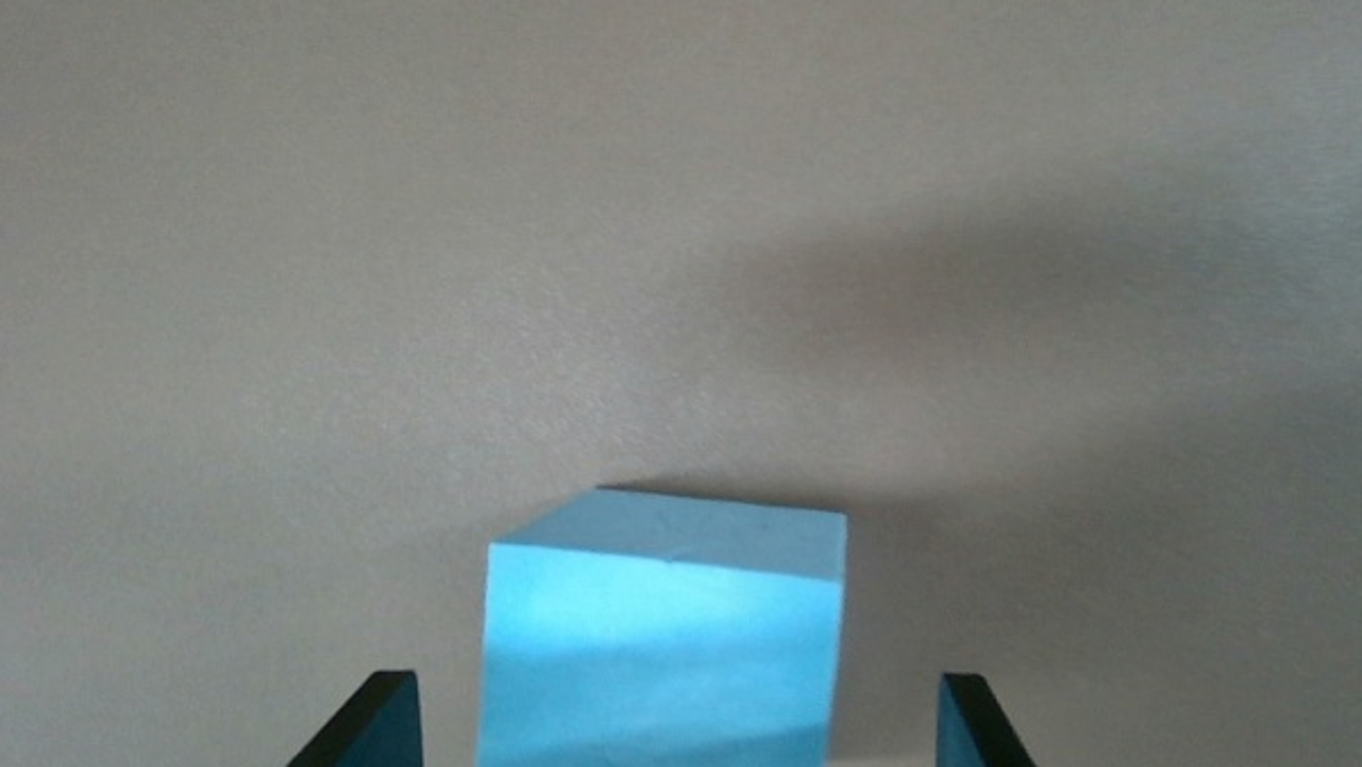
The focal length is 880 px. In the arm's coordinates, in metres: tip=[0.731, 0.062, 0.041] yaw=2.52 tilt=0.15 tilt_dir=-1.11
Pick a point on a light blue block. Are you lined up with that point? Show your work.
Light blue block: pixel (663, 629)
Spot straight below the gripper: (678, 723)
Error right in the image ≈ 0.002 m
Error up in the image ≈ 0.023 m
Image right, in the arm's axes = (cos(yaw), sin(yaw)) = (cos(2.52), sin(2.52)) = (-0.813, 0.582)
Image up, in the arm's axes = (-sin(yaw), cos(yaw)) = (-0.582, -0.813)
Move = error right × image right + error up × image up = 0.002 × (-0.813, 0.582) + 0.023 × (-0.582, -0.813) = (-0.015, -0.018) m
Target = tip + move = (0.731, 0.062) + (-0.015, -0.018) = (0.716, 0.044) m
Distance to move = √((-0.015)² + (-0.018)²) = 0.023 m
Lined up (within 0.02 m)? 0.023 ≥ 0.02, so no
